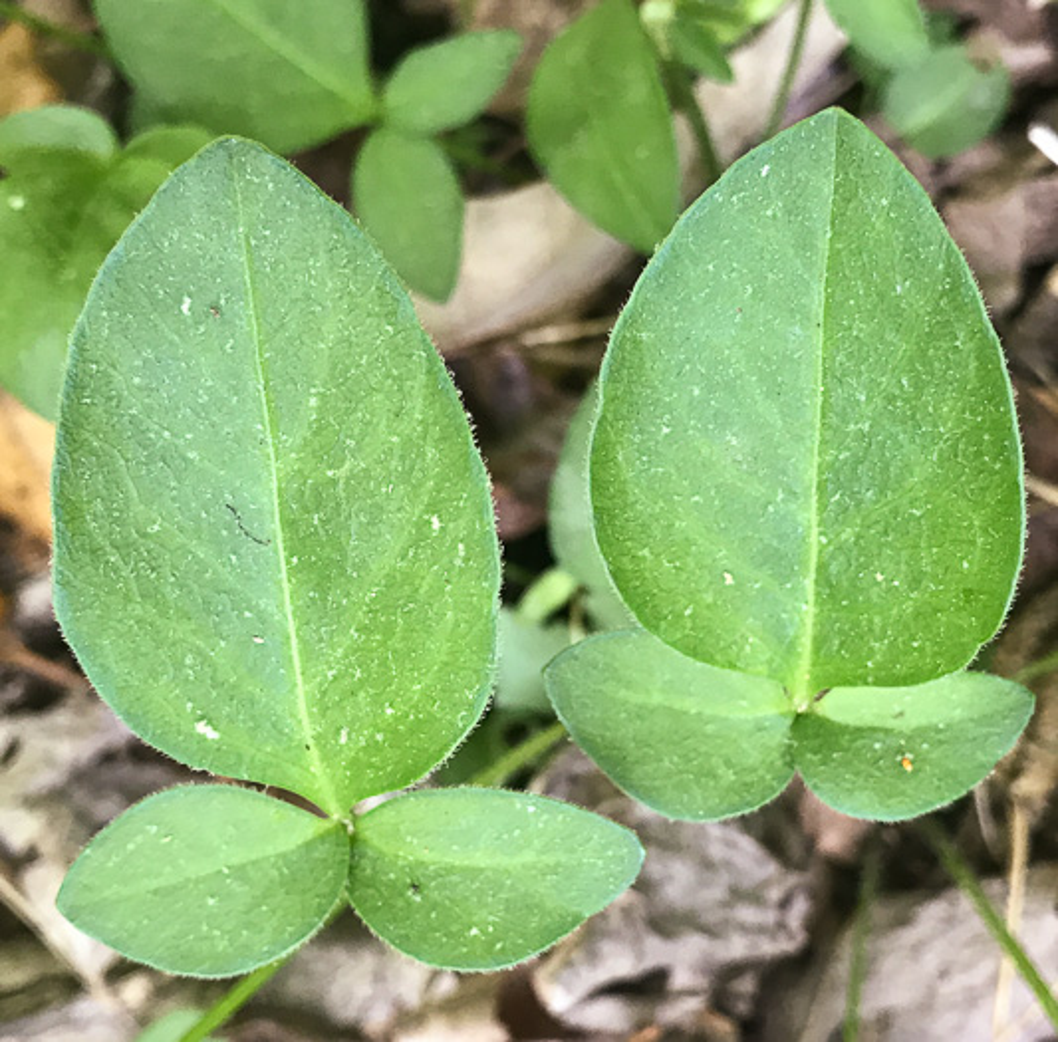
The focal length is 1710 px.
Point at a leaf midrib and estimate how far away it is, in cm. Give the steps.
Pixel: (278, 515)
Endpoints: (231, 163), (332, 812)
Size in pixels = √((332 - 231)² + (812 - 163)²) = 657 px
True size ≈ 4.5 cm
Distance = focal length · true size / size in pixels = 1710 · 4.5 / 657 = 11.7 cm
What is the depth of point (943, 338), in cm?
10.8
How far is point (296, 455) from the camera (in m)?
0.109
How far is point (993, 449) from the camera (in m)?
0.109
